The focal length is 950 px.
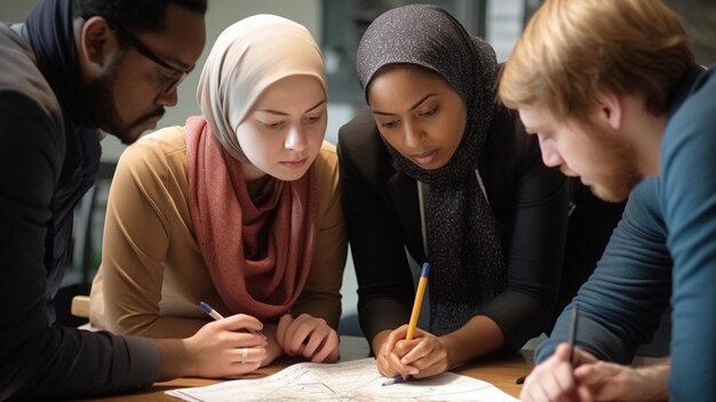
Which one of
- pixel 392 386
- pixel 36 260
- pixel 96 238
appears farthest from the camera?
pixel 96 238

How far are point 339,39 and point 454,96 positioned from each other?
8.08ft

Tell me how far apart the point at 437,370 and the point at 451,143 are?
410 millimetres

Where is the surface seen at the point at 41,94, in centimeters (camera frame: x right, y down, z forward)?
(-41, -14, 122)

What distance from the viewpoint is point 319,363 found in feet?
5.32

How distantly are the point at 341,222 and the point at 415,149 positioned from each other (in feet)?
0.83

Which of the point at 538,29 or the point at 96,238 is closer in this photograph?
the point at 538,29

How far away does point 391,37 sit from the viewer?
1690 millimetres

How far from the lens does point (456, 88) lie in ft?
5.53

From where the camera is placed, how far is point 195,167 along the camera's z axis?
172cm

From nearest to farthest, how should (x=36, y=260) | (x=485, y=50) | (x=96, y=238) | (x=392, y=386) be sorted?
(x=36, y=260), (x=392, y=386), (x=485, y=50), (x=96, y=238)

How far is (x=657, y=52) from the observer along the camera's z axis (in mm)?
1199

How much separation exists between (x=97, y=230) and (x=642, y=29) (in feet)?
8.95

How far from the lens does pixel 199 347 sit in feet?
4.93

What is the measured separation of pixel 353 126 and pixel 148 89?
565 mm

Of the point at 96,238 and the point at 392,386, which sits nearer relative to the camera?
the point at 392,386

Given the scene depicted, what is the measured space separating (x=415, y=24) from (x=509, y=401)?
0.70m

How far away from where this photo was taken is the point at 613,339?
1.48 m

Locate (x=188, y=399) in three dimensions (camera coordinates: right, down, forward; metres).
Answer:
(-0.25, 0.29, 1.38)

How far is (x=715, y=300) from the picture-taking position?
1.05m

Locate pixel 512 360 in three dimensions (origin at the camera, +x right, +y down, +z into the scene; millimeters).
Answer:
(277, 284, 1690)

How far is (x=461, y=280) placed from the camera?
6.25ft

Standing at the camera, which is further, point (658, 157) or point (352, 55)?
point (352, 55)
